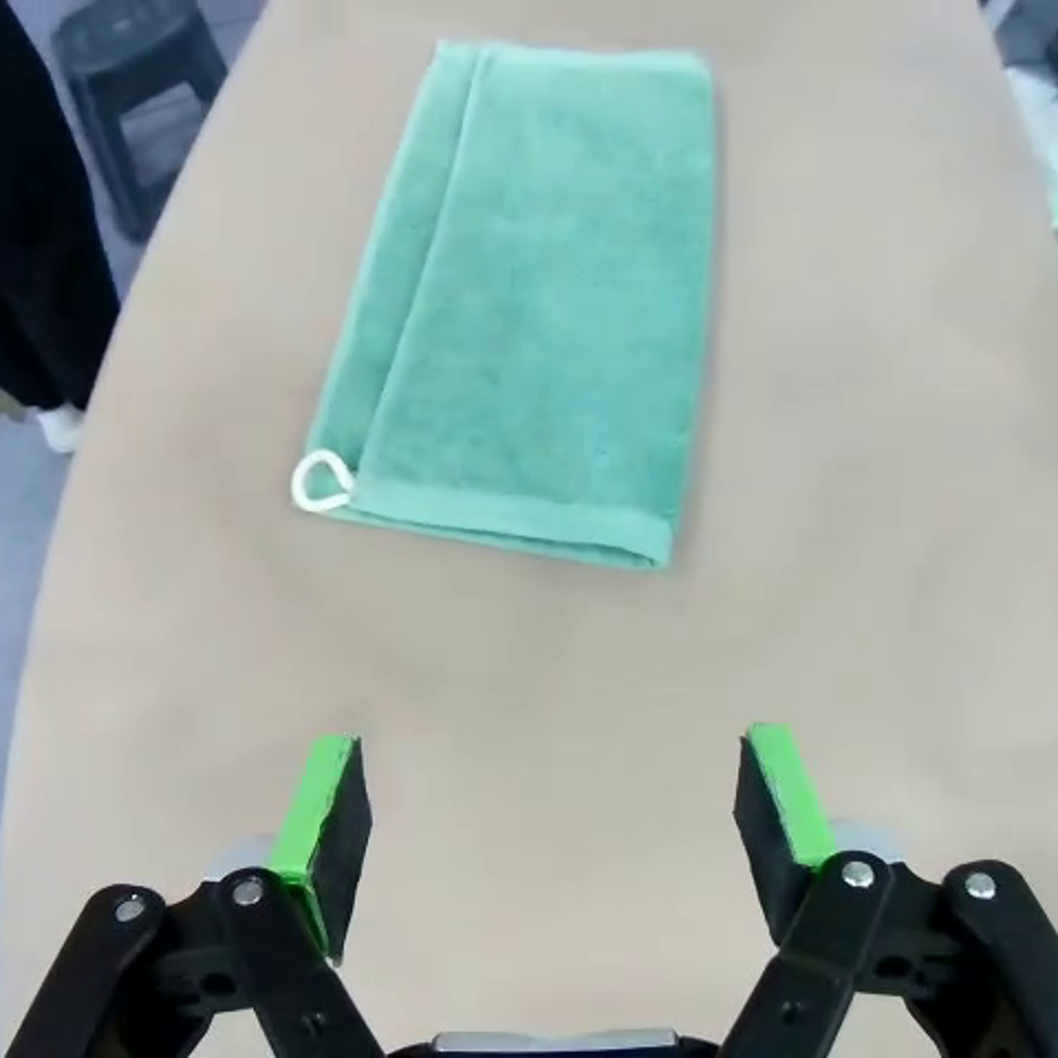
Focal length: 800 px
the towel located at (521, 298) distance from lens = 0.42 m.
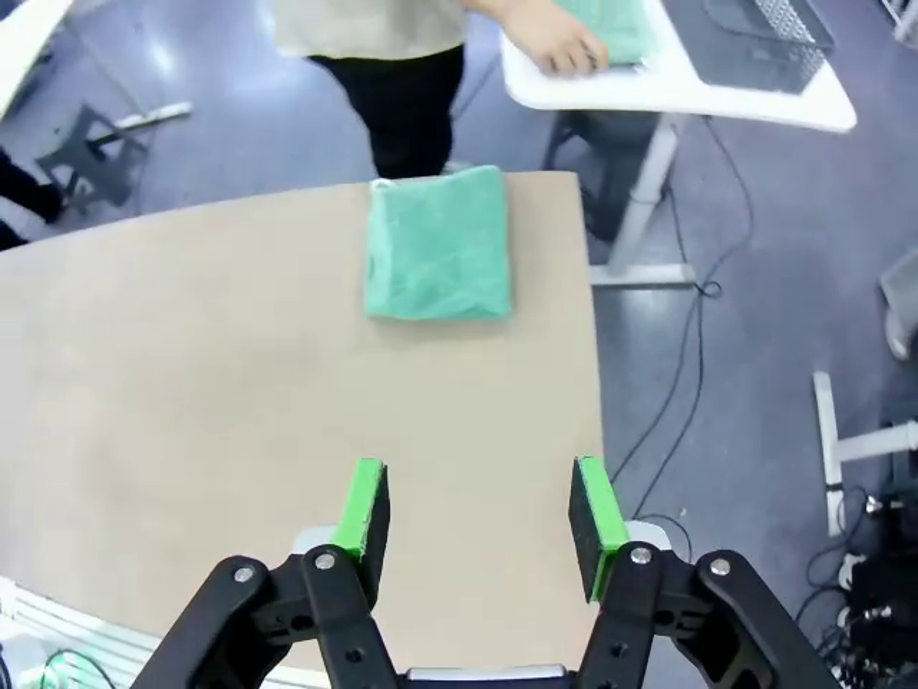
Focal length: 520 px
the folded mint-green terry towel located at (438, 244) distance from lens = 0.59 m.
